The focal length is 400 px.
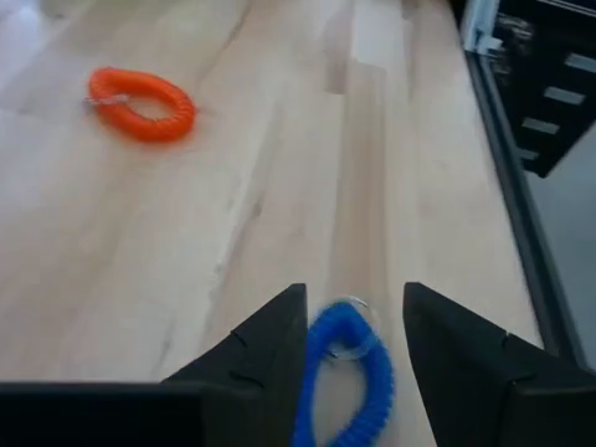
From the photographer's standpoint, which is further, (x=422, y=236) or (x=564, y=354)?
(x=422, y=236)

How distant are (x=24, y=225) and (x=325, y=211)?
127 mm

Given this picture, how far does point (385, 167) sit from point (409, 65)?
129 millimetres

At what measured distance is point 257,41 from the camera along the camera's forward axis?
0.289 metres

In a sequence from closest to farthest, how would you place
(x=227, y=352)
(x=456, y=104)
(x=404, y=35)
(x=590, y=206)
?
(x=227, y=352) < (x=456, y=104) < (x=404, y=35) < (x=590, y=206)

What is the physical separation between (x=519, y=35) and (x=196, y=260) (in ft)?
1.404

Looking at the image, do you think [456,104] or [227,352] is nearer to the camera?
[227,352]

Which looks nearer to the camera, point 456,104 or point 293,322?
point 293,322

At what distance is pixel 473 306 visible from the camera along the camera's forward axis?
0.178 meters

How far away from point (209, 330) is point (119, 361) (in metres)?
0.031

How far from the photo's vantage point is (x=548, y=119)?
0.479 meters

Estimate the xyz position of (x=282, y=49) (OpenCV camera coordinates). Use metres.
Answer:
(-0.011, -0.125, 0.290)

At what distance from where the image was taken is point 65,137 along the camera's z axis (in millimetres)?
198

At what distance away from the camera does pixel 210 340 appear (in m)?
0.148

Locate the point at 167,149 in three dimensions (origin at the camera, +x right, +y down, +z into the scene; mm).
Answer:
(-65, -37, 205)

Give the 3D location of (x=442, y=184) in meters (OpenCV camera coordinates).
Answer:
(0.084, -0.023, 0.228)

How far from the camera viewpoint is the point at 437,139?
0.838 feet

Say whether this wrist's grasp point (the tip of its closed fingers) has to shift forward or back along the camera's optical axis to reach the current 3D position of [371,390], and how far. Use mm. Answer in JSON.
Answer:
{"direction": "forward", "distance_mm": 29}

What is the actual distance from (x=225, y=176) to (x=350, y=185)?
6.5 cm

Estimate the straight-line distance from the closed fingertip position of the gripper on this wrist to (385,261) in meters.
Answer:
0.081

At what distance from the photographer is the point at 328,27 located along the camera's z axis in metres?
0.324

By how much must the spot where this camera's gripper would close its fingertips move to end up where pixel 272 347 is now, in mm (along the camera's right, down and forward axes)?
(-21, 1, -40)

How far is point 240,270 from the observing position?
6.64 inches

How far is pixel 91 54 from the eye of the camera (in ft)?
0.796

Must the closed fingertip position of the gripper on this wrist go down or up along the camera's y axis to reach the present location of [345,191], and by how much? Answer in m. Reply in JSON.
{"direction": "up", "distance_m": 0.037}

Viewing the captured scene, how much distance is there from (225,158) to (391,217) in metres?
0.090

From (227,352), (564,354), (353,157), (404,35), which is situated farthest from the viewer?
(404,35)
